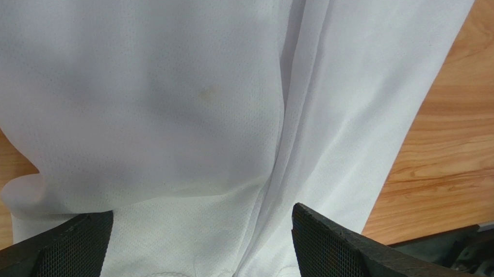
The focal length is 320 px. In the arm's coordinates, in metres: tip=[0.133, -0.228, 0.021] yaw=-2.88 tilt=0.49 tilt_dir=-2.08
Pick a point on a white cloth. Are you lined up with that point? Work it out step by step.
White cloth: at (198, 110)
Where the gripper would land: (193, 198)
Error right in the picture ≈ 0.003 m
Error up in the picture ≈ 0.046 m
Picture right, in the arm's axes = (cos(yaw), sin(yaw)) = (cos(-2.88), sin(-2.88)) = (-0.966, -0.259)
Picture up, in the arm's axes = (-sin(yaw), cos(yaw)) = (0.259, -0.966)
Move = error right × picture right + error up × picture up = 0.003 × (-0.966, -0.259) + 0.046 × (0.259, -0.966) = (0.009, -0.045) m
New position = tip + move = (0.133, -0.228) + (0.009, -0.045) = (0.142, -0.273) m
Length of the move = √(0.009² + (-0.045)²) = 0.046 m
Lined up (within 0.02 m)? 0.046 ≥ 0.02, so no
